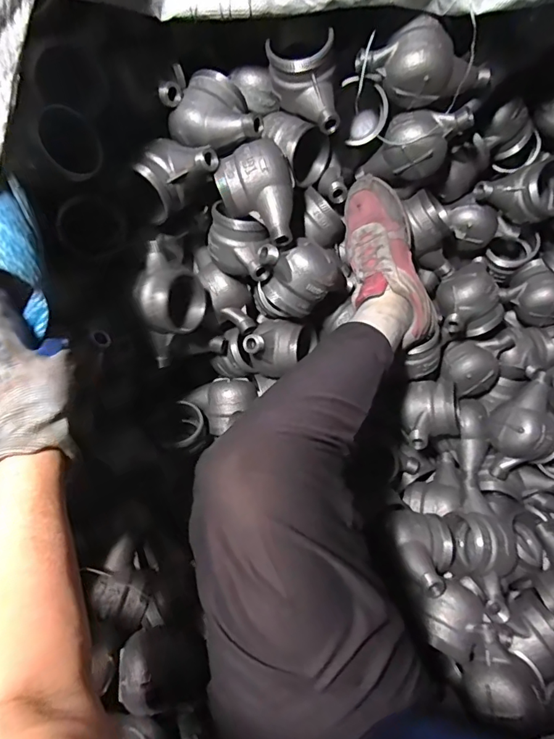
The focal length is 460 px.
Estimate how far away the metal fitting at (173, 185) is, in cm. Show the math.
Edges: (215, 151), (153, 221)
Actual size ≈ 11.1 cm
Size in pixels = sqrt((215 - 153)^2 + (221 - 151)^2) = 94 px
Depth = focal length * actual size / size in pixels = 460 * 11.1 / 94 = 54.3 cm
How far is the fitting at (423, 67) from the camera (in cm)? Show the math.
Edges: (413, 19), (483, 87)
Actual size ≈ 11.5 cm
Size in pixels = sqrt((483 - 413)^2 + (87 - 19)^2) = 98 px
Depth = focal length * actual size / size in pixels = 460 * 11.5 / 98 = 54.0 cm
